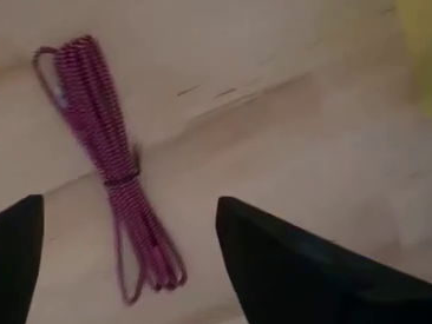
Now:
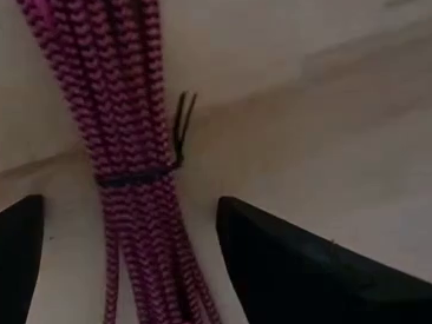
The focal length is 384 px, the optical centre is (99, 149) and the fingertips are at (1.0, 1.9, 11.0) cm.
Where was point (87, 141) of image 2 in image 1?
[95, 165]
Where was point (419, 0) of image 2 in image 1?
[236, 90]
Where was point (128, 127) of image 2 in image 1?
[112, 157]
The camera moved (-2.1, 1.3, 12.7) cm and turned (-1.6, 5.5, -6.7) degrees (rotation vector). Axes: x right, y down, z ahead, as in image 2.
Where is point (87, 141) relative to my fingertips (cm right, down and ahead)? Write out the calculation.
In image 1: (95, 165)
Lens distortion: small
Without the rotation = (95, 165) rotated by (1.6, -5.5, 6.7) degrees = (57, 152)
Shift in x = 57 − 87 = -30 px
Pixels from centre = 57 − 99 = -42 px
Depth = (focal length × move right − pixels from centre × move ahead) / shift = (384 × (-2.1) − (-42) × 12.7) / (-30) = (-806.4 − (-533.4)) / (-30) = -273 / (-30) = 9.1 cm
Right of the camera = (x − centre x) × depth / focal length = (87 − 99) × 9.1 / 384 = -0.3 cm
Down from the camera = (y − centre y) × depth / focal length = (141 − 149) × 9.1 / 384 = -0.2 cm
From the fingertips = (right, down, depth) − fingertips = (-0.3, -0.2, 9.1) − (1.0, 1.9, 11.0) = (-1.3, -2.1, -1.9) cm
Would closing now pinch that exact spot? no
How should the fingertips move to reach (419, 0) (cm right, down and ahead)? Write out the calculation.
In image 1: (236, 90)
Lens distortion: small
Without the rotation = (236, 90) rotated by (1.6, -5.5, 6.7) degrees = (203, 95)
Shift in x = 203 − 419 = -216 px
Pixels from centre = 203 − 99 = 104 px
Depth = (focal length × move right − pixels from centre × move ahead) / shift = (384 × (-2.1) − 104 × 12.7) / (-216) = (-806.4 − 1320.8) / (-216) = -2127.2 / (-216) = 9.8 cm
Right of the camera ≈ 8.3 cm
Down from the camera ≈ -3.9 cm
From the fingertips = (right, down, depth) − fingertips = (8.3, -3.9, 9.8) − (1.0, 1.9, 11.0) = (7.3, -5.8, -1.2) cm
Would closing now pinch that exact spot? no
